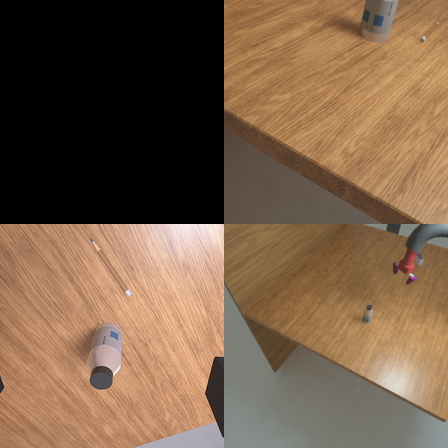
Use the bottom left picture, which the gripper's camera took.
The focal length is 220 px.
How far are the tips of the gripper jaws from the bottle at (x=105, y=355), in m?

about 0.213m

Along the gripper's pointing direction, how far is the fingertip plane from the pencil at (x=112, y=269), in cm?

about 25.8cm

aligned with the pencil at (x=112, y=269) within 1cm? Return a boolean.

false

